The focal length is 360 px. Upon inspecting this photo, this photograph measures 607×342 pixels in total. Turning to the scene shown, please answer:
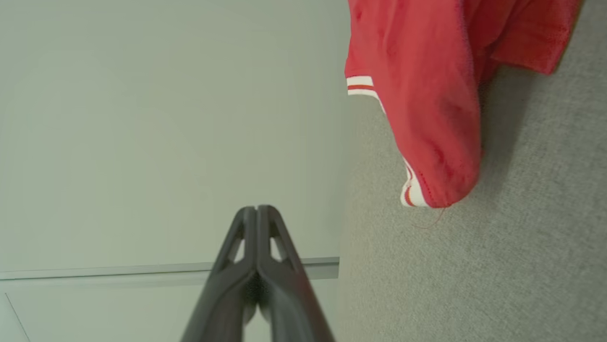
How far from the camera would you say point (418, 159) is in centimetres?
18.5

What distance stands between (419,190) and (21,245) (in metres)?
0.95

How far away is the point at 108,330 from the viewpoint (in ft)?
3.00

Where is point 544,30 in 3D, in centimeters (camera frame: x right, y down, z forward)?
(8.9, -5.2, 14.7)

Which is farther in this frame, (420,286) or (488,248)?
(420,286)

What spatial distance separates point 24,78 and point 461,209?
30.54 inches

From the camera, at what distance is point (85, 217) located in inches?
30.28

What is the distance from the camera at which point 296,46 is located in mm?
699

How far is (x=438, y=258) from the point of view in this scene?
0.773 feet

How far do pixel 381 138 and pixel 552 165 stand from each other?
0.16 m

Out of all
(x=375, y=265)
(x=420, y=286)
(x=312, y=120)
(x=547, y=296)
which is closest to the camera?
(x=547, y=296)

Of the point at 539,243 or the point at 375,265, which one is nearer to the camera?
the point at 539,243

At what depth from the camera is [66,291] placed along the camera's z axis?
2.768 feet

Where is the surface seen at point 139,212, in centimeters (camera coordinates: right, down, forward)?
(-38.2, 9.7, 78.8)

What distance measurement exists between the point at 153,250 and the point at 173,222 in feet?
0.32

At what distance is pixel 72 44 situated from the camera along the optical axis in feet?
2.03

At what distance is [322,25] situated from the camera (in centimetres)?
69.1
